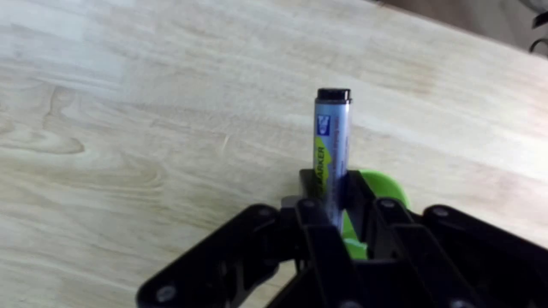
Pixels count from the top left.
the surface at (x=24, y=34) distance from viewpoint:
34.1 centimeters
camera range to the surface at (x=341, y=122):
15.3 centimeters
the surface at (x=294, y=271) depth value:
37.1 centimeters
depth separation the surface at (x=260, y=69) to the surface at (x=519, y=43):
72.1 centimeters
